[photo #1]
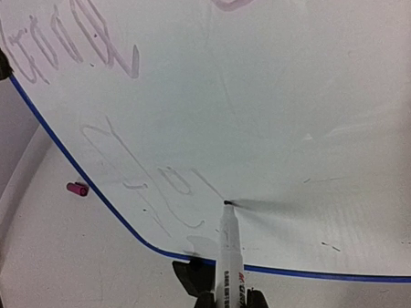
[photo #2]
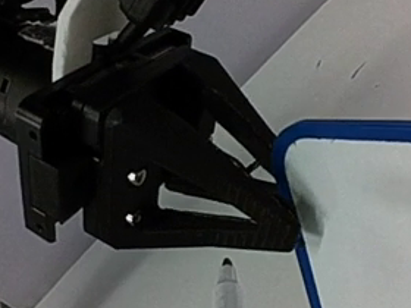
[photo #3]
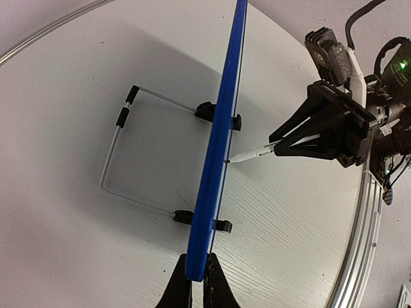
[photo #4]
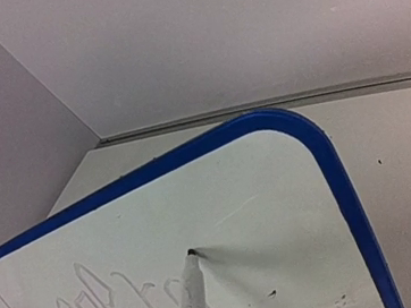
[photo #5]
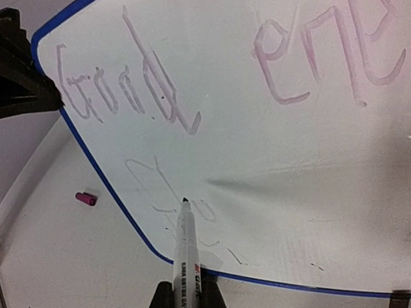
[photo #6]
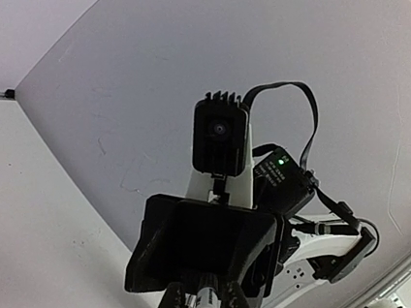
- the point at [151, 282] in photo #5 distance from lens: 27 cm
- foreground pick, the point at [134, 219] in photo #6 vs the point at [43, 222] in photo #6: The point at [43, 222] in photo #6
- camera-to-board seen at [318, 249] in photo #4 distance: 13 cm
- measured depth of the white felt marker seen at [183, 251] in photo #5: 11 cm
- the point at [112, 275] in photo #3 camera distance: 21 cm
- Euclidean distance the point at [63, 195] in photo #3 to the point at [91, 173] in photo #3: 5 cm
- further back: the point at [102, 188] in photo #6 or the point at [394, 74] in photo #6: The point at [102, 188] in photo #6
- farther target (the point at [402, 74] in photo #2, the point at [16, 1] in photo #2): The point at [402, 74] in photo #2
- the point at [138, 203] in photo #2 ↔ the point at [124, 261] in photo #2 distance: 39 cm
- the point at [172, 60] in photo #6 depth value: 77 cm
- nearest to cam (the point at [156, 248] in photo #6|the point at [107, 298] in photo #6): The point at [156, 248] in photo #6
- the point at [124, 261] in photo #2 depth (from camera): 57 cm
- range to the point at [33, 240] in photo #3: 19 cm
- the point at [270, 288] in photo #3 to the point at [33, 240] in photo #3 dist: 32 cm
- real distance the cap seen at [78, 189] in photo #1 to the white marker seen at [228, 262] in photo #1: 30 cm
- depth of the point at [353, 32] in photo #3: 47 cm
